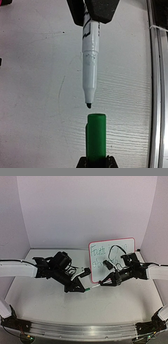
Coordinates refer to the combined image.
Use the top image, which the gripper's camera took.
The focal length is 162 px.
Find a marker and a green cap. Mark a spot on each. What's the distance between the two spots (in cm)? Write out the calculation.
Marker: pixel (90, 58), depth ≈ 9.0 cm
Green cap: pixel (96, 144), depth ≈ 8.6 cm
Difference in the image plane ≈ 4.8 cm
Depth difference = 9.0 − 8.6 = 0.4 cm
Total distance = √(difference in the image plane² + depth difference²) = √(4.8² + 0.4²) = 4.8 cm
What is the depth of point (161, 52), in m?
0.345
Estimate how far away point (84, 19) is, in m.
0.093
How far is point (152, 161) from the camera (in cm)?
24.9
